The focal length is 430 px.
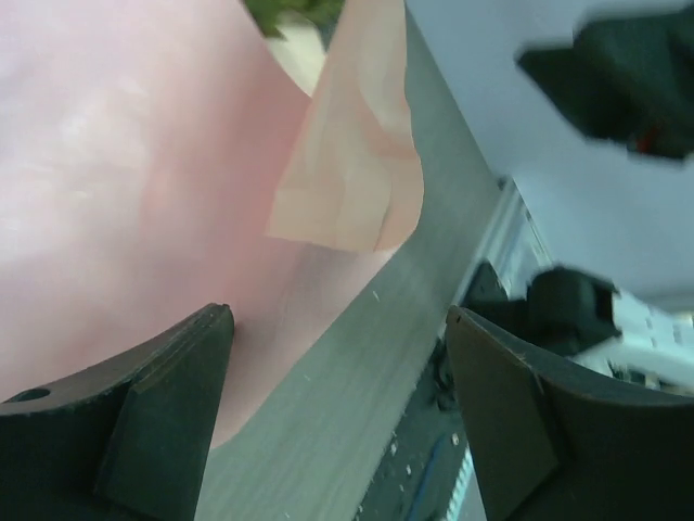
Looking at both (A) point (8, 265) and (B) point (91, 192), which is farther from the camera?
(B) point (91, 192)

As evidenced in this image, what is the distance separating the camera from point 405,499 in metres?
0.37

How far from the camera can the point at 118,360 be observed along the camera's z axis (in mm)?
94

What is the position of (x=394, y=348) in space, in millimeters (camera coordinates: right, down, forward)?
(44, 81, 403)

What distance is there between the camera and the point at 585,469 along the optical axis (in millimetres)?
66

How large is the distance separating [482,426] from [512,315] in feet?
1.19

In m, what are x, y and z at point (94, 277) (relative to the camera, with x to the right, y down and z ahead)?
(-0.140, 0.008, 0.233)

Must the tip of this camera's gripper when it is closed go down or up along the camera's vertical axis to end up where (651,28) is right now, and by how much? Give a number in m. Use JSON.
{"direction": "up", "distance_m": 0.122}

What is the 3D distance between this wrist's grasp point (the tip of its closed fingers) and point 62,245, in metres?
0.17

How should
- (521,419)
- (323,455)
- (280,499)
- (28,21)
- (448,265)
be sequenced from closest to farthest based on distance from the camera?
(521,419) < (28,21) < (280,499) < (323,455) < (448,265)

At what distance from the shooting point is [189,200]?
283mm

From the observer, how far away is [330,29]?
0.43 m

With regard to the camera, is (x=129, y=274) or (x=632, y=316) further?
(x=632, y=316)

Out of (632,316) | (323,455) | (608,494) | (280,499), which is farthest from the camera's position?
(632,316)

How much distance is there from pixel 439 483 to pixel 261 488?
0.667 feet

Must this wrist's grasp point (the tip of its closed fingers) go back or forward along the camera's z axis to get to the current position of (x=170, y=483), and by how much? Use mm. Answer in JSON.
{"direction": "back", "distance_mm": 52}

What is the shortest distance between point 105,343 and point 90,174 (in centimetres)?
9.7

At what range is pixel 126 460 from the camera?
7.8cm

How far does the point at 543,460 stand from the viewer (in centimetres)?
7.9

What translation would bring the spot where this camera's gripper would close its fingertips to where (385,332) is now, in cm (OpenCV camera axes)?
(3.8, 4.7, 24.9)

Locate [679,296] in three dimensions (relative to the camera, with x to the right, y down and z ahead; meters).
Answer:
(0.530, 0.054, 0.674)

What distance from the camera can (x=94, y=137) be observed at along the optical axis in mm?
248

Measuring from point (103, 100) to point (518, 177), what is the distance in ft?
2.03

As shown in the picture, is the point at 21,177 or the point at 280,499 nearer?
the point at 21,177

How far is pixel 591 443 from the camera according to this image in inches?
2.52

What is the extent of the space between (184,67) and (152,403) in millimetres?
278

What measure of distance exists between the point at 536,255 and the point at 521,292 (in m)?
0.11
